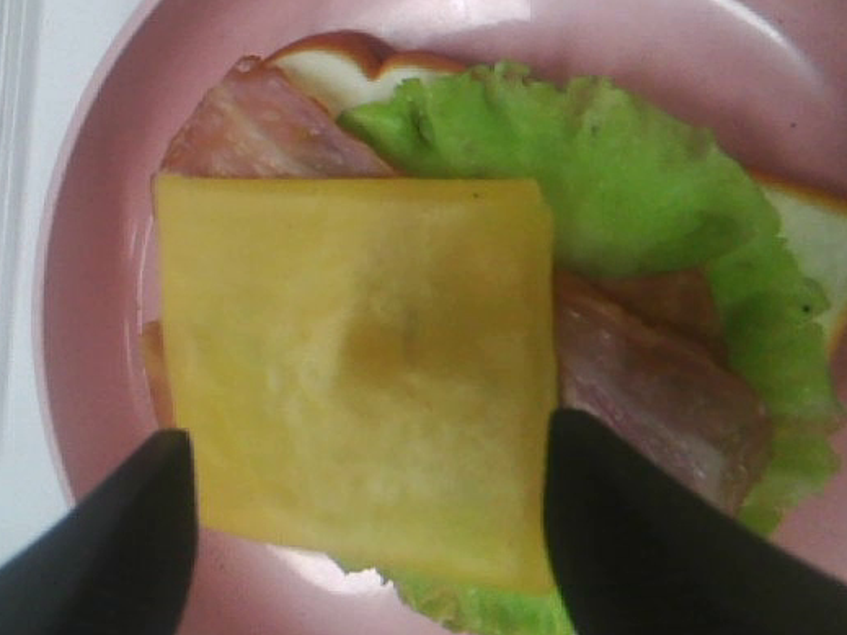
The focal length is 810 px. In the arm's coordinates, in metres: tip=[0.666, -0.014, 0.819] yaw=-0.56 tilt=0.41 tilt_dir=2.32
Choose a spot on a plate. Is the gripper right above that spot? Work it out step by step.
Plate: pixel (730, 12)
Where the gripper would land: (429, 382)
Gap right in the picture ≈ 0.046 m
Gap up in the picture ≈ 0.068 m
Picture right, in the arm's axes = (cos(yaw), sin(yaw)) = (cos(-0.56), sin(-0.56)) = (0.847, -0.531)
Picture up, in the arm's axes = (-sin(yaw), cos(yaw)) = (0.531, 0.847)
Move = gap right · picture right + gap up · picture up = 0.046 · (0.847, -0.531) + 0.068 · (0.531, 0.847) = (0.075, 0.033) m
Target = tip + move = (0.666, -0.014) + (0.075, 0.033) = (0.741, 0.019) m
Length of the move = √(0.075² + 0.033²) = 0.082 m
Lined up (within 0.02 m)? 0.082 ≥ 0.02, so no
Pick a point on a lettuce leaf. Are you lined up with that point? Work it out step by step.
Lettuce leaf: pixel (638, 183)
Where the gripper would land: (429, 382)
Gap right in the picture ≈ 0.034 m
Gap up in the picture ≈ 0.039 m
Picture right, in the arm's axes = (cos(yaw), sin(yaw)) = (cos(-0.56), sin(-0.56)) = (0.847, -0.531)
Picture up, in the arm's axes = (-sin(yaw), cos(yaw)) = (0.531, 0.847)
Move = gap right · picture right + gap up · picture up = 0.034 · (0.847, -0.531) + 0.039 · (0.531, 0.847) = (0.050, 0.015) m
Target = tip + move = (0.666, -0.014) + (0.050, 0.015) = (0.716, 0.001) m
Length of the move = √(0.050² + 0.015²) = 0.052 m
Lined up (within 0.02 m)? 0.052 ≥ 0.02, so no
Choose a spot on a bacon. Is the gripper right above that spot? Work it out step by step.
Bacon: pixel (253, 126)
Where the gripper would land: (429, 382)
Gap right in the picture ≈ -0.041 m
Gap up in the picture ≈ 0.045 m
Picture right, in the arm's axes = (cos(yaw), sin(yaw)) = (cos(-0.56), sin(-0.56)) = (0.847, -0.531)
Picture up, in the arm's axes = (-sin(yaw), cos(yaw)) = (0.531, 0.847)
Move = gap right · picture right + gap up · picture up = -0.041 · (0.847, -0.531) + 0.045 · (0.531, 0.847) = (-0.011, 0.060) m
Target = tip + move = (0.666, -0.014) + (-0.011, 0.060) = (0.655, 0.046) m
Length of the move = √((-0.011)² + 0.060²) = 0.061 m
Lined up (within 0.02 m)? 0.061 ≥ 0.02, so no
